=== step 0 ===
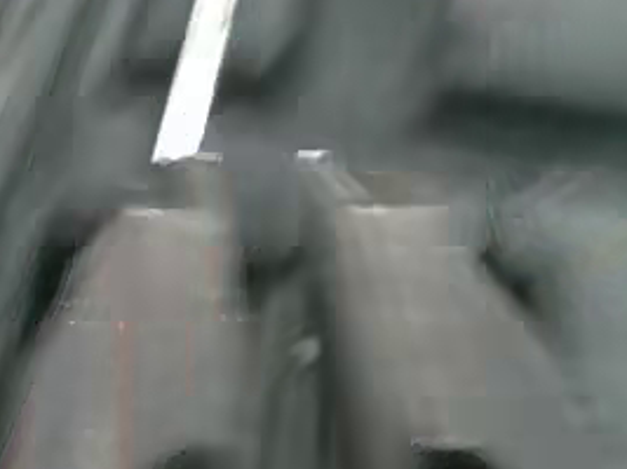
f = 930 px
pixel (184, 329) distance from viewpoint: 6.9 cm
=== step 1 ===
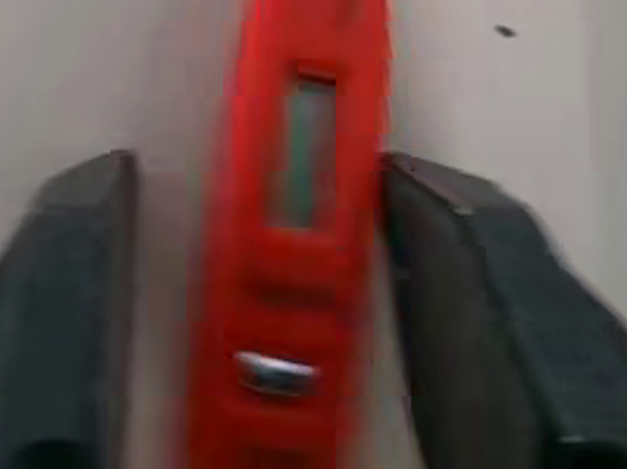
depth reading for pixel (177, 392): 9.6 cm
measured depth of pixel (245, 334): 8.9 cm
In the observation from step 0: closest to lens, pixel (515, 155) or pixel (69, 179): pixel (69, 179)
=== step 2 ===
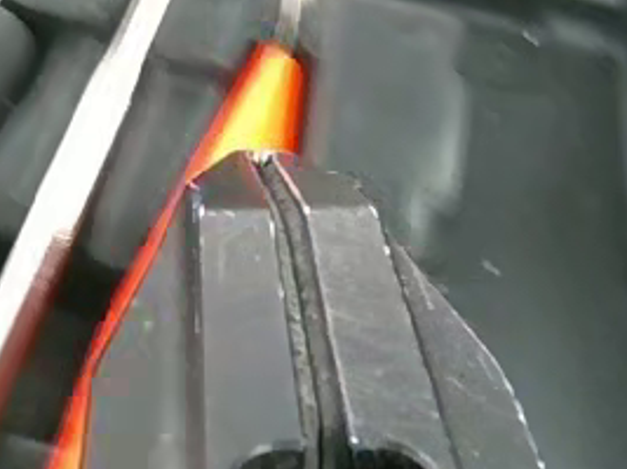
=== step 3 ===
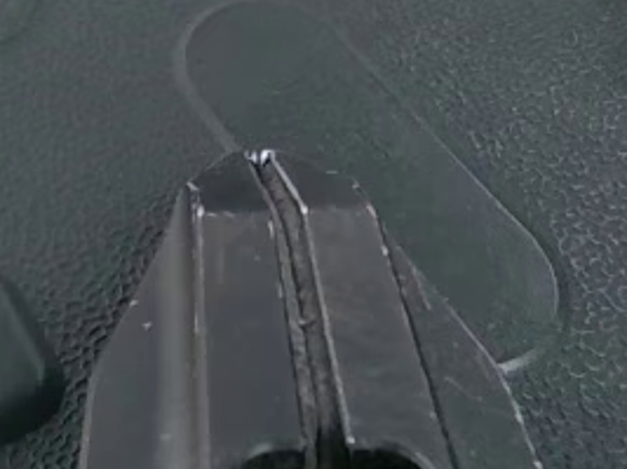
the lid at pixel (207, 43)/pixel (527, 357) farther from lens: the lid at pixel (207, 43)
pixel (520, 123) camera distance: 12.7 cm
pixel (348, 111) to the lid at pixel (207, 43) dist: 2.3 cm
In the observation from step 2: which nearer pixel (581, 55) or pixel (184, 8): pixel (184, 8)
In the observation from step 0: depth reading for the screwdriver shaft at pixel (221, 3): 14.4 cm
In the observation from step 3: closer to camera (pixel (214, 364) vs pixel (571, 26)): pixel (214, 364)
